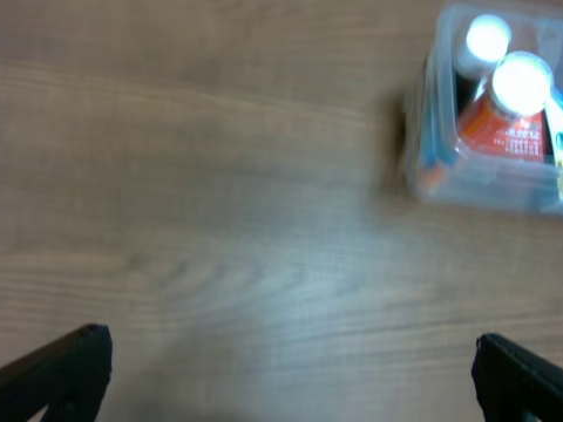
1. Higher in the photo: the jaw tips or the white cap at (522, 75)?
the white cap at (522, 75)
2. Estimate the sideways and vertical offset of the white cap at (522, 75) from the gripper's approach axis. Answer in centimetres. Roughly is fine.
right 13 cm, then up 5 cm
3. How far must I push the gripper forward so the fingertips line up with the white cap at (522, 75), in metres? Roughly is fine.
0.16 m
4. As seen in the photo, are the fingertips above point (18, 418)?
yes
